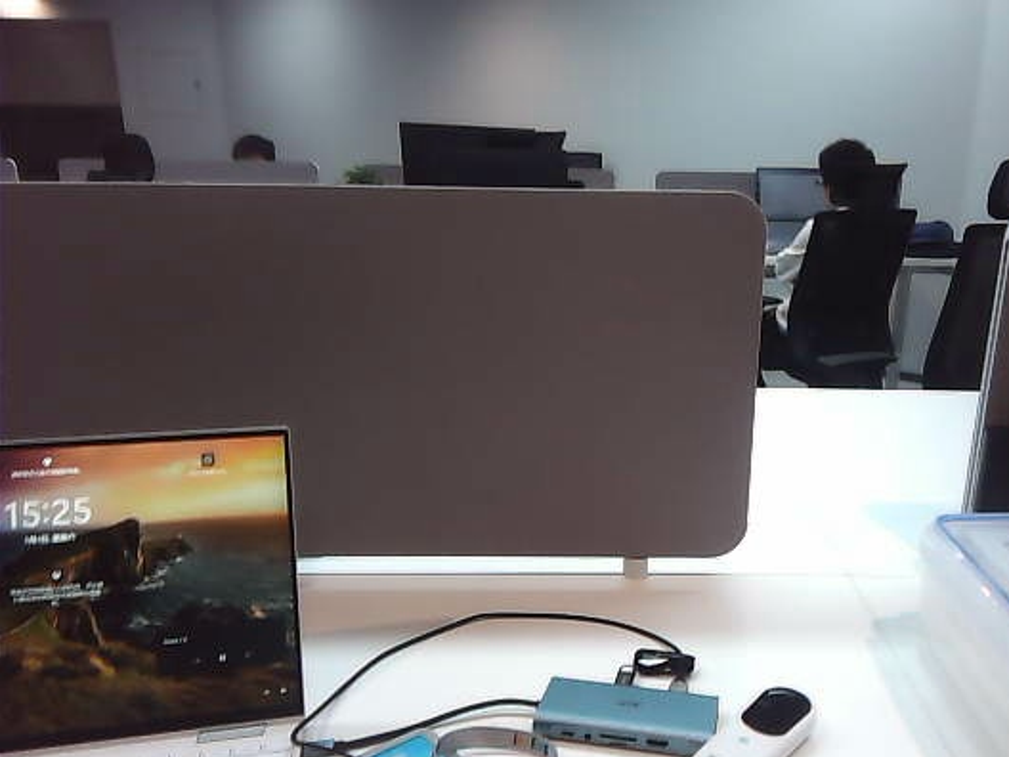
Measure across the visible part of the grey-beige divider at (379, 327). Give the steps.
Physical size ≈ 31.5 cm
Opposite edges: (377, 556), (381, 189)
Size in pixels = √((381 - 377)² + (556 - 189)²) = 367 px
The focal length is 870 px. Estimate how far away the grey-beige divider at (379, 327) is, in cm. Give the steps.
Depth = focal length × physical size / size in pixels = 870 × 31.5 / 367 = 74.7 cm
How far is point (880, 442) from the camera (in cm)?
121.1
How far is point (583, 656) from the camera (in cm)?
67.1
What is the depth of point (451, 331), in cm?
71.7
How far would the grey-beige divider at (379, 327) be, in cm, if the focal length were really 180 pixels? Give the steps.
Depth = focal length × physical size / size in pixels = 180 × 31.5 / 367 = 15.4 cm
